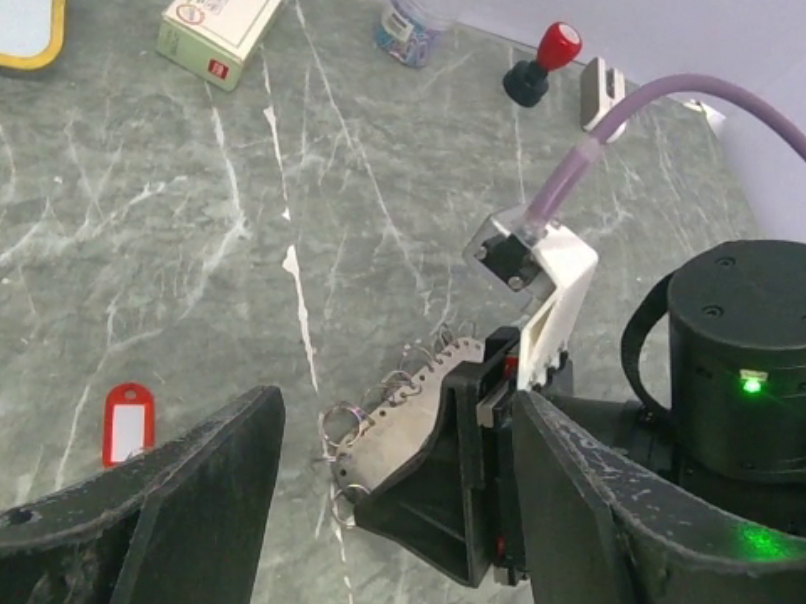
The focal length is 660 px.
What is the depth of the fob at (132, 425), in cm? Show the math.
True size: about 2.3 cm
Edge pixels: (103, 425), (153, 425)
Apparent size = 153 - 103 = 50 px
Depth = focal length * true size / apparent size = 660 * 2.3 / 50 = 30.4 cm
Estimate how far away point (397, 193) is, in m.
0.49
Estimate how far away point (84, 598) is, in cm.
6.6
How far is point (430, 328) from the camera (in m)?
0.45
